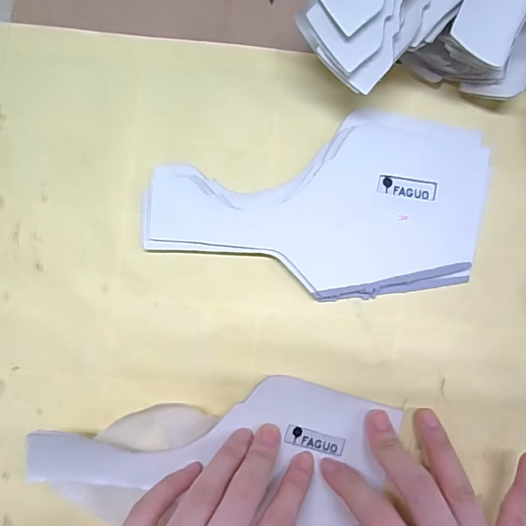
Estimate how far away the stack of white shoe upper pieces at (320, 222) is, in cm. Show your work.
Edge pixels: (143, 207), (483, 207)
Actual span ≈ 20.0 cm
Apparent span = 483 - 143 = 340 px
Focal length ≈ 430 px
Depth = focal length * actual span / apparent span = 430 * 20.0 / 340 = 25.3 cm
